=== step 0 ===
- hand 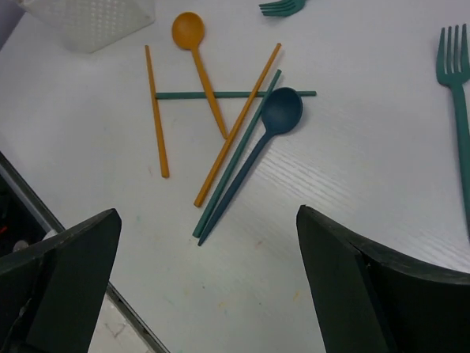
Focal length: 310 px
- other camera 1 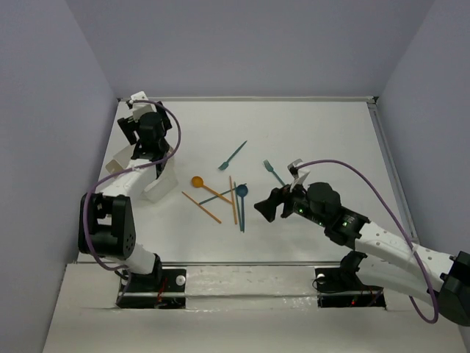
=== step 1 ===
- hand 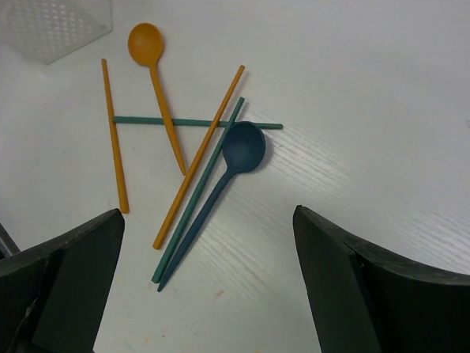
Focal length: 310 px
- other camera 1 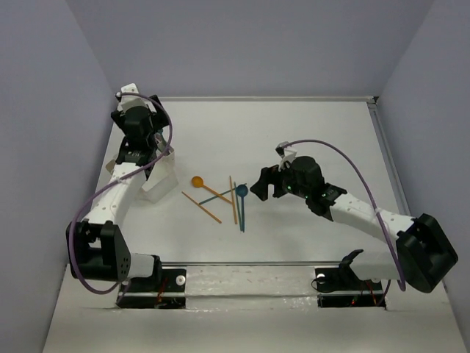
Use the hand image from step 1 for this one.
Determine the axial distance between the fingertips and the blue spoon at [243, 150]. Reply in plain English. Projected onto the approach axis, the distance from the fingertips to the blue spoon at [243, 150] comes to 106 millimeters.
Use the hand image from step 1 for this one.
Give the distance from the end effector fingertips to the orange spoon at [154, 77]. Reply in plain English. The orange spoon at [154, 77] is located 217 millimeters from the end effector's fingertips.
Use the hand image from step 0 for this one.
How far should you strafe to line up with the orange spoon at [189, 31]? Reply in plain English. Centering the tool tip on the orange spoon at [189, 31] calls for a sideways translation of 28 millimeters left.
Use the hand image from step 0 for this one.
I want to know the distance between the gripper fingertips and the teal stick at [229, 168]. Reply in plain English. The teal stick at [229, 168] lies roughly 164 millimeters from the fingertips.
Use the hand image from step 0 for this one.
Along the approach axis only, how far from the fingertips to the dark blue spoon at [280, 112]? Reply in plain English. Measured along the approach axis, the fingertips are short of the dark blue spoon at [280, 112] by 157 millimeters.
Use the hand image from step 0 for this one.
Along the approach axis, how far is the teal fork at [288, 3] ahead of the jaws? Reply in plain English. The fingertips would draw level with the teal fork at [288, 3] after a forward move of 274 millimeters.
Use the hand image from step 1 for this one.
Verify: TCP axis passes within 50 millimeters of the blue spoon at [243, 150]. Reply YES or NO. NO.
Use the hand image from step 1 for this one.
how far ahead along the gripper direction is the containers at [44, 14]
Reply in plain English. The approach depth from the fingertips to the containers at [44, 14] is about 261 millimeters.
